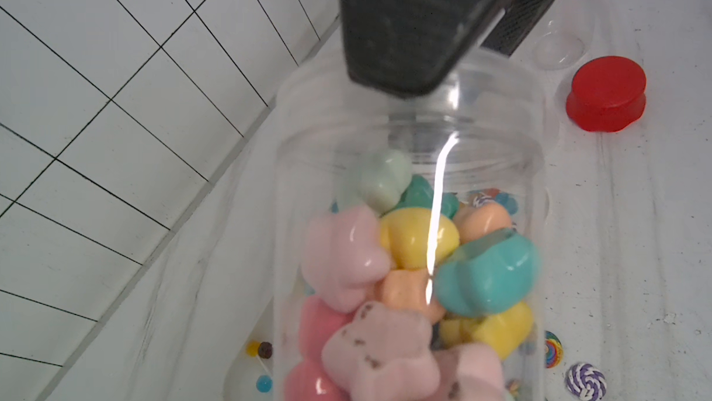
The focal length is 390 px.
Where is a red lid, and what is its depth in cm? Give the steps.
Location: (604, 105)
Edge pixels: (605, 131), (607, 56)
Span in pixels = √((607 − 605)² + (131 − 56)²) = 75 px
Actual span ≈ 6.8 cm
Depth = focal length × actual span / span in pixels = 390 × 6.8 / 75 = 35.4 cm
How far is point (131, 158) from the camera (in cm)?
45.9
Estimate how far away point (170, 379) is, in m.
0.39
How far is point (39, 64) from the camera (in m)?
0.37
